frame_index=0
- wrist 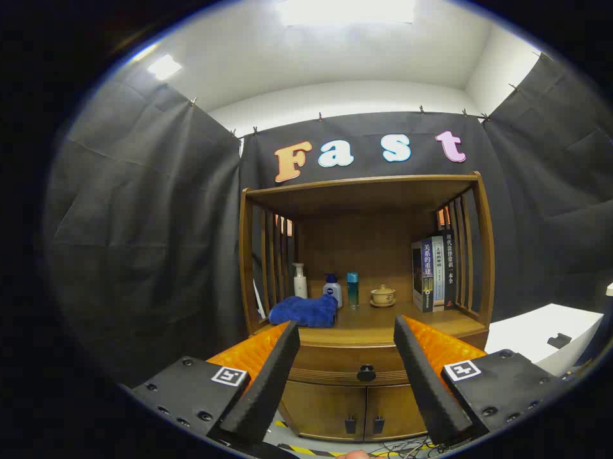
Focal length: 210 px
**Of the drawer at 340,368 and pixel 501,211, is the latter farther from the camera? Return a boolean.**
True

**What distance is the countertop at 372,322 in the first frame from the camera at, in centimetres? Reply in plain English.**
Estimated at 51.1 centimetres.

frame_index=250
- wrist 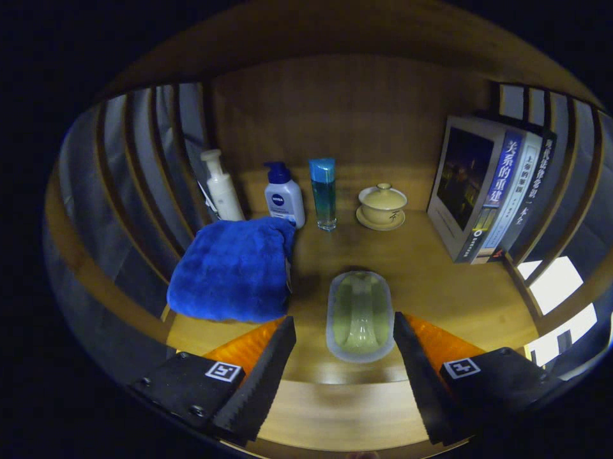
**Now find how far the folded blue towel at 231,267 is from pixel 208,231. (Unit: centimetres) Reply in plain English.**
About 10.4 centimetres.

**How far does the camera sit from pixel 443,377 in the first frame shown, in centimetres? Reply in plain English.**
Pixel 443,377 in the first frame shown sits about 5.2 centimetres away.

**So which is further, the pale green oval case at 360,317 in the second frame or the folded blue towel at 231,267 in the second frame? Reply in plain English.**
The folded blue towel, it's more distant.

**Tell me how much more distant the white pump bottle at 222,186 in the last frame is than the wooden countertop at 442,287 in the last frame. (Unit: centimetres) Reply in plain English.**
Around 10.1 centimetres, I think.

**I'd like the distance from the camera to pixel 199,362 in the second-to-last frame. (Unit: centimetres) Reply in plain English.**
I'd estimate 7.1 centimetres.

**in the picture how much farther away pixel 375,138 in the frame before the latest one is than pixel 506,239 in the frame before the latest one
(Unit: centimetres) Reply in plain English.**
Around 41.9 centimetres deeper.

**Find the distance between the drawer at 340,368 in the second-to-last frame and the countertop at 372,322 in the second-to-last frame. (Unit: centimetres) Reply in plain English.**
It comes to 19.6 centimetres.

